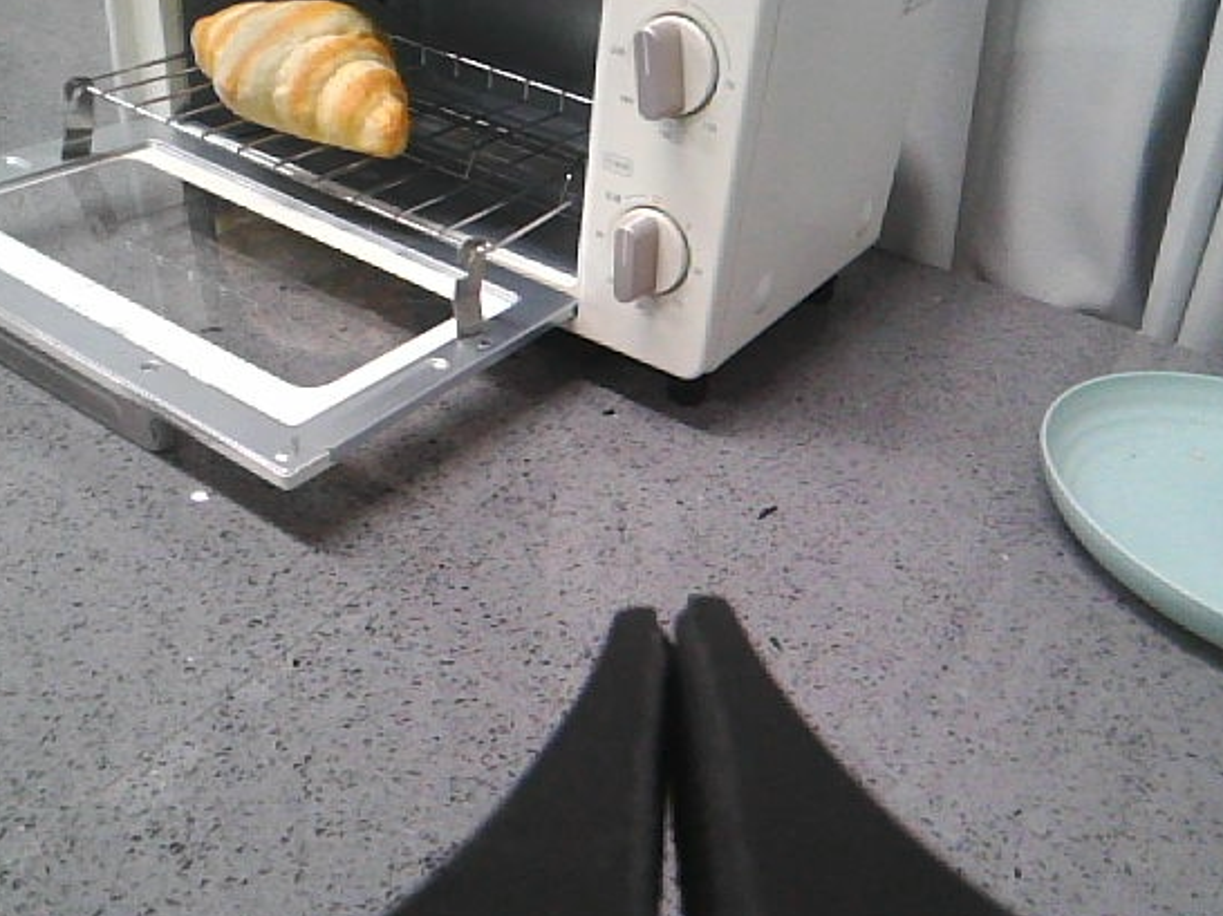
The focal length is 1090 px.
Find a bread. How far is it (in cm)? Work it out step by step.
Pixel: (303, 68)
Endpoints: (288, 129), (320, 1)
Size in the image = √((320 − 288)² + (129 − 1)²) = 132 px
Real size ≈ 6.1 cm
Depth = focal length × real size / size in the image = 1090 × 6.1 / 132 = 50.4 cm
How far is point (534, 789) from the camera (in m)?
0.078
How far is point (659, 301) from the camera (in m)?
0.444
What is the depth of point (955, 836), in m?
0.312
